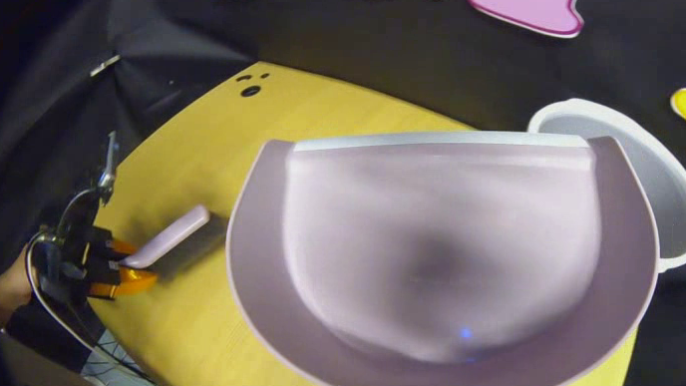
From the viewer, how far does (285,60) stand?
75.0 cm

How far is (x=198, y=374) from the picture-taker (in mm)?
344

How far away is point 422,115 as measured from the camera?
0.60 metres

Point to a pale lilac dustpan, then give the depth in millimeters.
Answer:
(440, 253), 156 millimeters

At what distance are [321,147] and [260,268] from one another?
3.26 inches

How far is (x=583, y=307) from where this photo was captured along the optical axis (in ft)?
0.36

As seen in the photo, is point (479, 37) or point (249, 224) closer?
point (249, 224)

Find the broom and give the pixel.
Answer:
(171, 237)

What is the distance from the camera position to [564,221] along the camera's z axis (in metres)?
0.14

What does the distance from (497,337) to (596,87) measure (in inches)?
16.01

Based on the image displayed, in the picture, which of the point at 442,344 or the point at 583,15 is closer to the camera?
the point at 442,344

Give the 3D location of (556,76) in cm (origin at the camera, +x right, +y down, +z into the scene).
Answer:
(27.5, -20.3, 34.8)

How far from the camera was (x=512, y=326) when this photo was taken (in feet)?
0.41

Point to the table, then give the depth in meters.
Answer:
(209, 144), 0.625 meters

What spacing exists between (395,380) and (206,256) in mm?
414

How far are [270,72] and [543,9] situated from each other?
2.182 feet

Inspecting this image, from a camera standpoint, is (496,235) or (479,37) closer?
(496,235)

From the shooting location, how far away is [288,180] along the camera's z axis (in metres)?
0.19

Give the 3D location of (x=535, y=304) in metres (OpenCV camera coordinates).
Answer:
(0.093, 0.062, 0.126)

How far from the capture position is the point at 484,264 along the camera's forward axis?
14.6 cm
